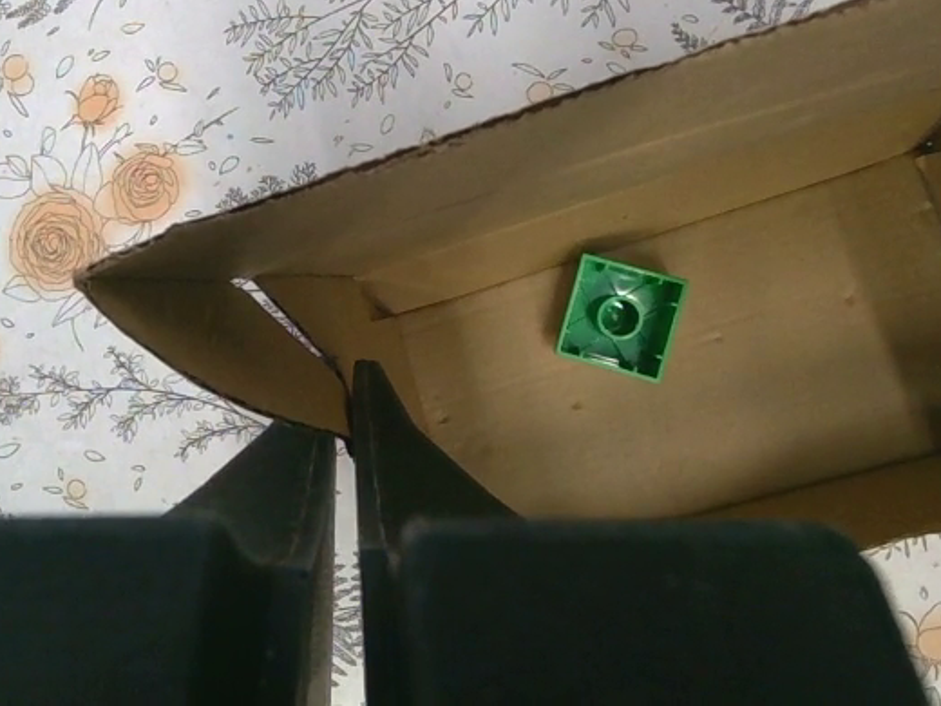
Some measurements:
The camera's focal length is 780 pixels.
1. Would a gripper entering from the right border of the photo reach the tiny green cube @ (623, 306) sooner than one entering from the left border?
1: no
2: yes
2: yes
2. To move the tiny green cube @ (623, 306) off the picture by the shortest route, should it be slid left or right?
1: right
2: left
1: right
